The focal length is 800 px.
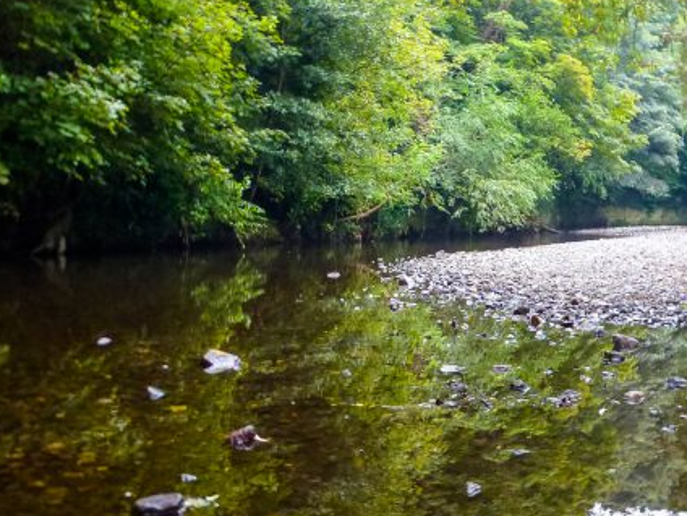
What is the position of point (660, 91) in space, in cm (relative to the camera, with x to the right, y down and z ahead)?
(1668, -873, 4044)

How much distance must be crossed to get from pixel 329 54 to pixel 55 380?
14445 millimetres

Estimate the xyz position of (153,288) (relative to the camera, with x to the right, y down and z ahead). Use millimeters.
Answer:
(-2260, 343, 9899)

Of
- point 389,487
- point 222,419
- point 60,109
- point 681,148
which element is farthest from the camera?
point 681,148

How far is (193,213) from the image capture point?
15.0 m

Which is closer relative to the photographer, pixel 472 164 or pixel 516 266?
pixel 516 266

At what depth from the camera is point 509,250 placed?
17.4 metres

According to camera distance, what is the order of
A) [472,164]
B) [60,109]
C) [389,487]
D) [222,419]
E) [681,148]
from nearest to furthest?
[389,487] < [222,419] < [60,109] < [472,164] < [681,148]

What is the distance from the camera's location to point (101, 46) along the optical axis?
12403mm

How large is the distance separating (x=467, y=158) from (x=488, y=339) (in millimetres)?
19730

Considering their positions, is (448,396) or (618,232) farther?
(618,232)

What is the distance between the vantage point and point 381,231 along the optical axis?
23.8 m

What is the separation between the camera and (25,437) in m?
3.72

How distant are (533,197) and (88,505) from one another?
993 inches

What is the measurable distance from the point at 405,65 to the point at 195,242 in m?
6.97

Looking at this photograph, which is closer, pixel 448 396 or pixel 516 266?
pixel 448 396

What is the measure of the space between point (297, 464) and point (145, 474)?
59cm

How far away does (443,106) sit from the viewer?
2766 cm

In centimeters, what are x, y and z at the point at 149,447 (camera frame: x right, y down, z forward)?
(-82, 80, 358)

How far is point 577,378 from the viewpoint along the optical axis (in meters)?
4.84

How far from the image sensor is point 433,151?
22.2m

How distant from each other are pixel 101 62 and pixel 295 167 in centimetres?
598

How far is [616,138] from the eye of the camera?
33.9 metres
